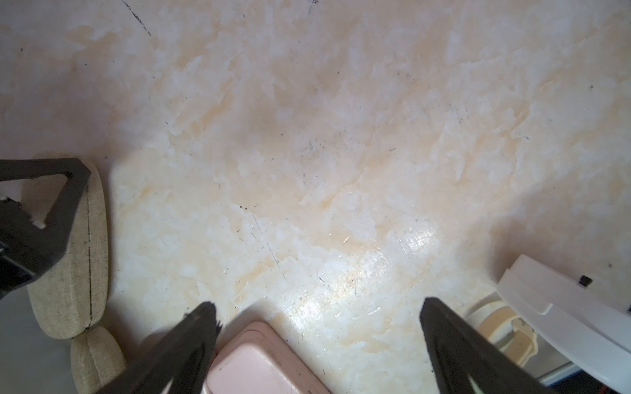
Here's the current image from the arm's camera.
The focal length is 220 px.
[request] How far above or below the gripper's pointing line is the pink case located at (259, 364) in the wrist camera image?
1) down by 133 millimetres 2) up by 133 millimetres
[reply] 1) down by 133 millimetres
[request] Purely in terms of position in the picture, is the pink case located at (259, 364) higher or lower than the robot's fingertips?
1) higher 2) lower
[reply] 2) lower
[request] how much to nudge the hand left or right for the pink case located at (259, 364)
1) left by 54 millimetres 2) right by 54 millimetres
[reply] 1) left by 54 millimetres
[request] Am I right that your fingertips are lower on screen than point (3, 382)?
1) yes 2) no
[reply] 2) no
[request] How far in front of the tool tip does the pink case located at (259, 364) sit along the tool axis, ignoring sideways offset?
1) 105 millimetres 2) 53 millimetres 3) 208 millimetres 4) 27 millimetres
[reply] 2) 53 millimetres
